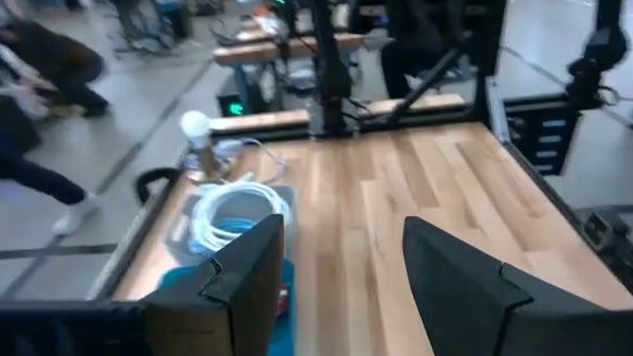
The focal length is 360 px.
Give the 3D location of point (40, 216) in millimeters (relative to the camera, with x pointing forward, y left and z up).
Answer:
(2522, 1989, -280)

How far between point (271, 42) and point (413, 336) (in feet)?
6.31

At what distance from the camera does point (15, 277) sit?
2.01 metres

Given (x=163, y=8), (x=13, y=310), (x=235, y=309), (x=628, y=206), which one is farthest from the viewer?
(x=163, y=8)

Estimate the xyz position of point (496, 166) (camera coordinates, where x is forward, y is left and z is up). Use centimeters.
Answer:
(74.1, -37.8, 2.4)

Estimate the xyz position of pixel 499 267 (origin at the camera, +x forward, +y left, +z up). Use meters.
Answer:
(0.073, -0.038, -0.018)

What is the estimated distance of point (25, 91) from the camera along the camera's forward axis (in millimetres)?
3883

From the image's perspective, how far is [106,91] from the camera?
4.81 m

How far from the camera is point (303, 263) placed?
0.58 metres

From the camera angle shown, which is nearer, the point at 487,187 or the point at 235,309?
the point at 235,309

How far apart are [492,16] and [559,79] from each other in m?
2.83

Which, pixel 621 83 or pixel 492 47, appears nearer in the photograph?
pixel 492 47

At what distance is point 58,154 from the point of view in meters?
3.36

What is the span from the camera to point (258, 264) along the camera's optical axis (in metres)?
0.07

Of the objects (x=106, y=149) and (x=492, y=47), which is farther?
(x=106, y=149)

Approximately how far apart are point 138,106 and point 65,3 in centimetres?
269.5

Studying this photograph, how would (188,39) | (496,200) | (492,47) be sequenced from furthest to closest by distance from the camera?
1. (188,39)
2. (492,47)
3. (496,200)

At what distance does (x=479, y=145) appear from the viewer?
81.6 cm

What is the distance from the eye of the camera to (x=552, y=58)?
330.1 cm

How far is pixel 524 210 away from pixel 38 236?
2809 millimetres

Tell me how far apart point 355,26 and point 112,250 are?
220.1cm

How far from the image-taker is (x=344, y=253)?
58.9cm

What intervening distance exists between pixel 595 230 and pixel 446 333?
577mm
